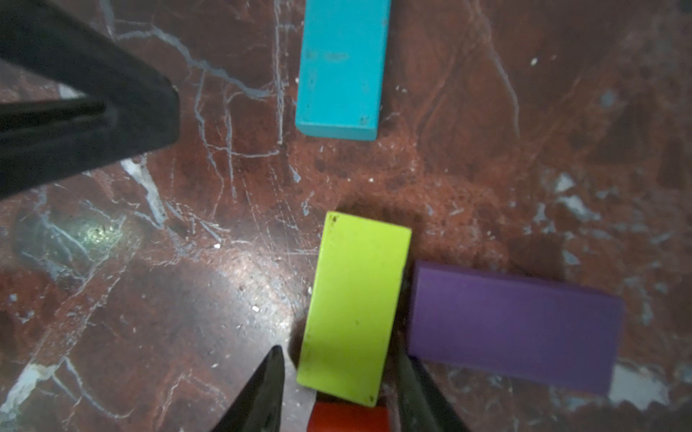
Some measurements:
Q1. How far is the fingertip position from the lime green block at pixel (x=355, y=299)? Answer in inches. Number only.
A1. 1.1

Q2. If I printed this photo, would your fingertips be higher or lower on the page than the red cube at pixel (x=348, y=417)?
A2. higher

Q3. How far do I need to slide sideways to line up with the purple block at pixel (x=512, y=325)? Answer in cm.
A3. right 5.5

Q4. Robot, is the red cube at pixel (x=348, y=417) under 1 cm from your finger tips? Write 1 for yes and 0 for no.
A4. 0

